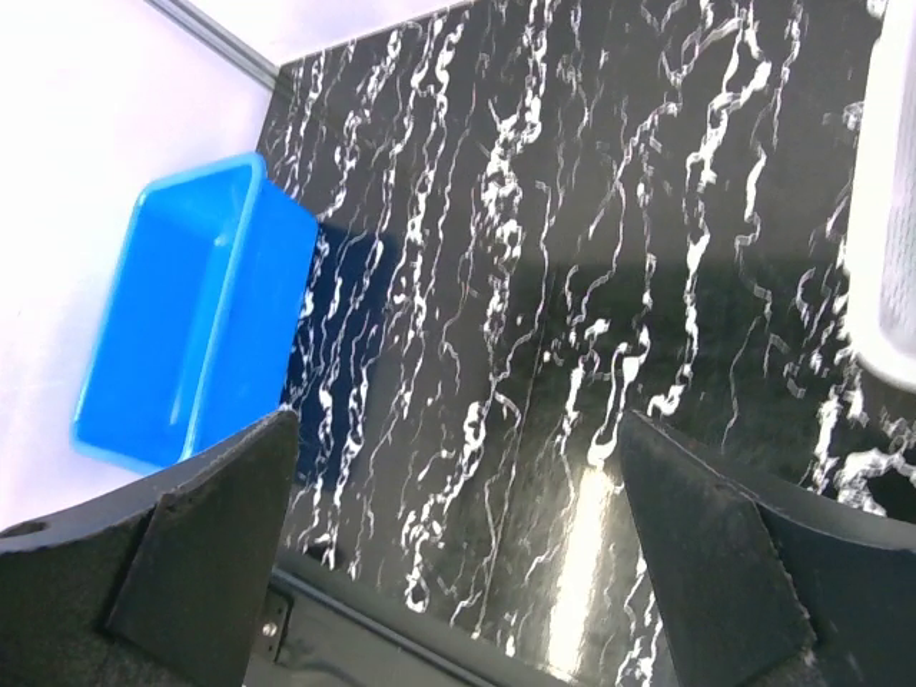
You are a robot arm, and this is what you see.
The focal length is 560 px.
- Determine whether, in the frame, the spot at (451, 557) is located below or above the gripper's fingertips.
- Below
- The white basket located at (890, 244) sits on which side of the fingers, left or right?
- Right
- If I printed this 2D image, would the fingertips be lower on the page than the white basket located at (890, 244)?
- Yes
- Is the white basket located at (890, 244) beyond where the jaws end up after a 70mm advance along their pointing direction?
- Yes
